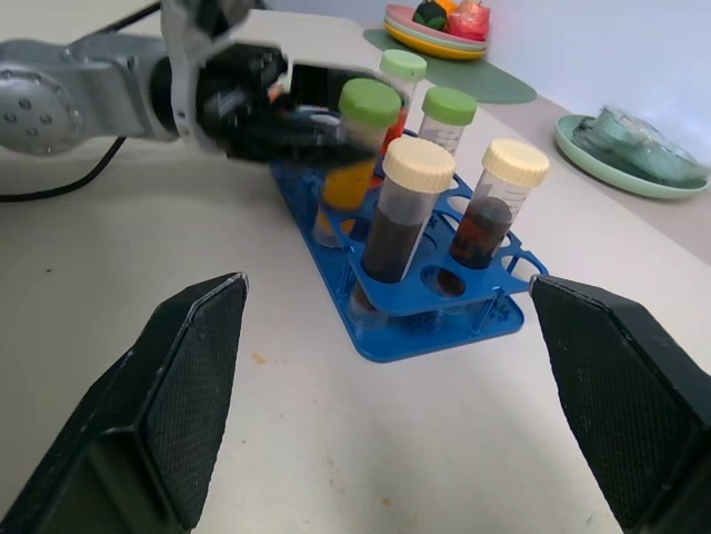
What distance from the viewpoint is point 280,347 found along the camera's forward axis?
25.0cm

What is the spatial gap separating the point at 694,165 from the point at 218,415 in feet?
2.171

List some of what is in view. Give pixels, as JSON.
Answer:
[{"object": "rack", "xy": [444, 312]}]

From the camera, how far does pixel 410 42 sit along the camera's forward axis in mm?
748

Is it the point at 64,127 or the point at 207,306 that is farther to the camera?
the point at 64,127

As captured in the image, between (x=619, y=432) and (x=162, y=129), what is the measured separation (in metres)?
0.286

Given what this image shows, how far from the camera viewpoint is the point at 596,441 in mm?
75

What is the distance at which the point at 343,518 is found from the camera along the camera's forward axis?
0.620 feet

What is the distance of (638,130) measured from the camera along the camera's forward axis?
501 millimetres

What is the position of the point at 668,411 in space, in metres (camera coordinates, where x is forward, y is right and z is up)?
(0.061, 0.045, -0.020)

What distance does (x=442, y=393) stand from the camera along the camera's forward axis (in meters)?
0.249

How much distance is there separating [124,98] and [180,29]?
0.069 meters

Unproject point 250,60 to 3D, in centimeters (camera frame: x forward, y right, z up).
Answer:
(25.3, -5.7, 11.8)

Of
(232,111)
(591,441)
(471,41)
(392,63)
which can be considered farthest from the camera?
(471,41)

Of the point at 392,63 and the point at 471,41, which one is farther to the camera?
the point at 471,41

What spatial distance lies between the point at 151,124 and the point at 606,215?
43.6cm

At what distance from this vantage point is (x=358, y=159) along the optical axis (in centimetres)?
26.3

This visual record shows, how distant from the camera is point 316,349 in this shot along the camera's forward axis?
25.5 cm
